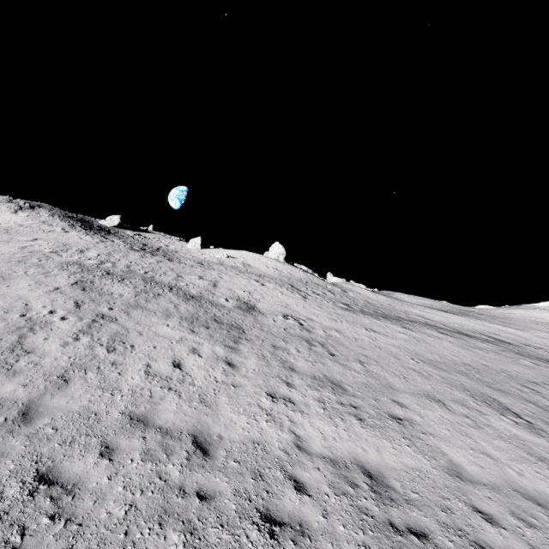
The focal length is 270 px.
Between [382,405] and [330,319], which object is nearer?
[382,405]

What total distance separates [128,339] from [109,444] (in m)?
5.86

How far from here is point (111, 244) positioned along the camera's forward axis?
33.7 metres

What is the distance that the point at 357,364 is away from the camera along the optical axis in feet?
42.1

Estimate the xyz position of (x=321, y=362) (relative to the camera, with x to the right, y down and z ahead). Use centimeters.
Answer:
(211, 397, 1240)

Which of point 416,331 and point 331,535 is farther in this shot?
point 416,331

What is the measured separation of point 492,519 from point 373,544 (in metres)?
3.13

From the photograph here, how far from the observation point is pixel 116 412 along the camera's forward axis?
7.07 meters

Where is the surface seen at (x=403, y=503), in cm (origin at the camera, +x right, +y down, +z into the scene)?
(277, 490, 589)

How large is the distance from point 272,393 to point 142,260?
23.8 meters

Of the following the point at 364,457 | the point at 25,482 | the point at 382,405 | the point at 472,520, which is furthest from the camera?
the point at 382,405

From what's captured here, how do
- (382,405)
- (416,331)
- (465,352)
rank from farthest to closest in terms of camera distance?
1. (416,331)
2. (465,352)
3. (382,405)

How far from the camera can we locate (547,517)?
6203mm

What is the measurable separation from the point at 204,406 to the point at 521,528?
25.2 ft

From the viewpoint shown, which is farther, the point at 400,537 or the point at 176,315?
the point at 176,315

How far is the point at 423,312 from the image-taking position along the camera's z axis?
34.2 metres

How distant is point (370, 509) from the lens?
18.2ft

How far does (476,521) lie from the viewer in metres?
5.74

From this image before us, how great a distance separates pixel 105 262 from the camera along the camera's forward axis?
24062 millimetres

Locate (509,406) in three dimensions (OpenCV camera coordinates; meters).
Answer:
(9.86, 5.53, 11.53)

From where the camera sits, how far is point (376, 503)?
576cm

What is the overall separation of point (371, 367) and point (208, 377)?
25.1 ft

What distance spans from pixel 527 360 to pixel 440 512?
19.6m
